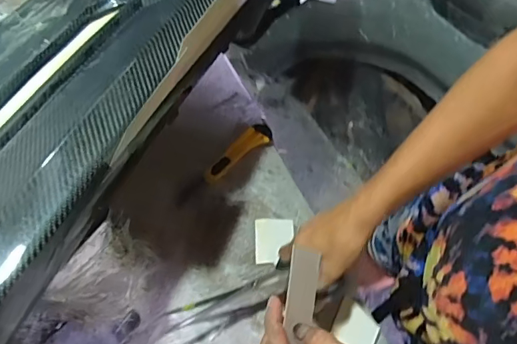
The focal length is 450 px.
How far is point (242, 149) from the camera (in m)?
0.74
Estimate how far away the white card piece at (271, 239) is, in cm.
66.8
